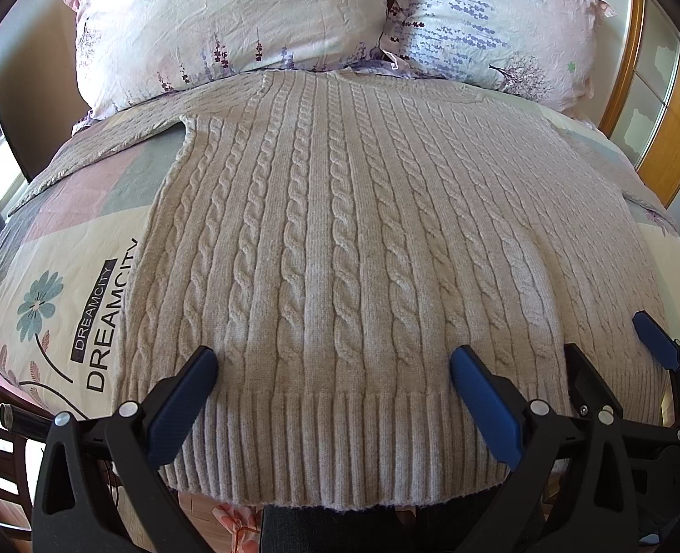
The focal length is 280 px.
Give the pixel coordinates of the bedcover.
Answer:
(64,295)

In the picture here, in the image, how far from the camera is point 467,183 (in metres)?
0.181

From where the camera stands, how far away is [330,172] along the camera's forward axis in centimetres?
17.4

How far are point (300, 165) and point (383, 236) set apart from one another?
0.080 meters

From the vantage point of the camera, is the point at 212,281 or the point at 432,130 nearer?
the point at 212,281

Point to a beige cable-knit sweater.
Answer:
(337,231)

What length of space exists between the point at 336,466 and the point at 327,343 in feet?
0.164

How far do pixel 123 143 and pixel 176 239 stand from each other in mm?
211

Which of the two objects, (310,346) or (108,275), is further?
(108,275)

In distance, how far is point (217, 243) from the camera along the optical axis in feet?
0.454

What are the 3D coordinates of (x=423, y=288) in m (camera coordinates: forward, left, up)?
(0.127, -0.039, -0.006)

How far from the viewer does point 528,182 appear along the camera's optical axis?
0.192 meters

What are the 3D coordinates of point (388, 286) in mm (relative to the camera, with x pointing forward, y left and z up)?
(126, -22, -4)

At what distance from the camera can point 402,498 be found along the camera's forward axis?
3.12 inches

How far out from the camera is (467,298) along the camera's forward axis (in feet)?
0.417

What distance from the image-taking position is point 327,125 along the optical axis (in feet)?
0.704

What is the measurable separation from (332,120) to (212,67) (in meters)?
0.258

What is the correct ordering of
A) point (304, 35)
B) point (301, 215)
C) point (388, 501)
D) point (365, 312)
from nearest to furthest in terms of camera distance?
1. point (388, 501)
2. point (365, 312)
3. point (301, 215)
4. point (304, 35)

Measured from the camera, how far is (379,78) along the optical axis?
1.104 ft
